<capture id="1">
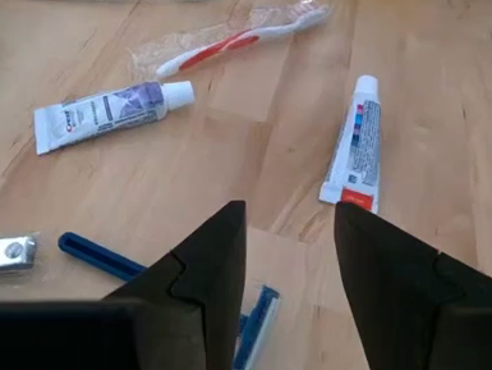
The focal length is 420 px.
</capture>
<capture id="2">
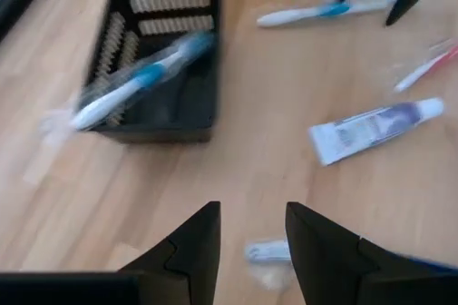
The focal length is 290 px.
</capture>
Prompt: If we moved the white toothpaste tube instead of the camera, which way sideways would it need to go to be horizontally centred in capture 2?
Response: left

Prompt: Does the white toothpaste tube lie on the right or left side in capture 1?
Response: left

